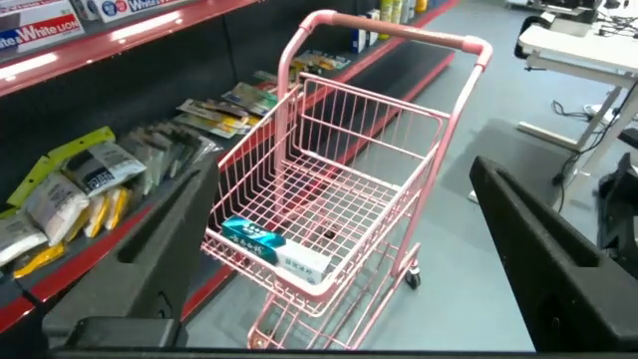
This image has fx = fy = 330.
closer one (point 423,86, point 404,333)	point 404,333
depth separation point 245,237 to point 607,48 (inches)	13
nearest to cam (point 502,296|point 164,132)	point 164,132
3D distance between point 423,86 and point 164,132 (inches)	63
